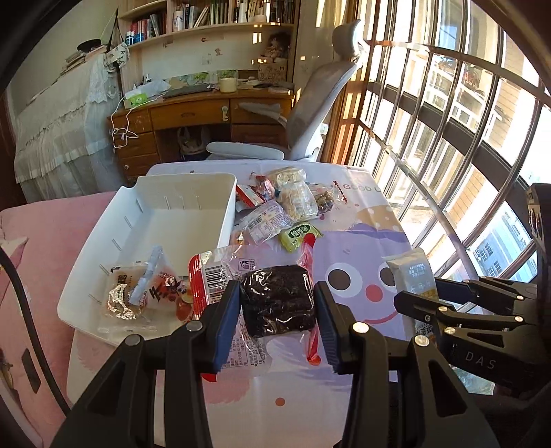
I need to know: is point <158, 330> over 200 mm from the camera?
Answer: Yes.
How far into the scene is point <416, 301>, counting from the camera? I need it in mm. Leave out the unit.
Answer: 127
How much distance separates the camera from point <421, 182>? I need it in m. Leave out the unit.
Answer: 0.463
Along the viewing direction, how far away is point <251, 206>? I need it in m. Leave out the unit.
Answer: 0.388
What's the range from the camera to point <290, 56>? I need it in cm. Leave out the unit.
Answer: 101.8
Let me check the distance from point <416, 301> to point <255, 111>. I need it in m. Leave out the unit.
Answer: 1.119
